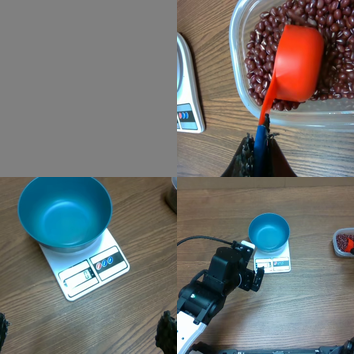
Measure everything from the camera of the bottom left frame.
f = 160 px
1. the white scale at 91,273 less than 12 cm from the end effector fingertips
nope
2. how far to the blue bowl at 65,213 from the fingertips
29.8 cm
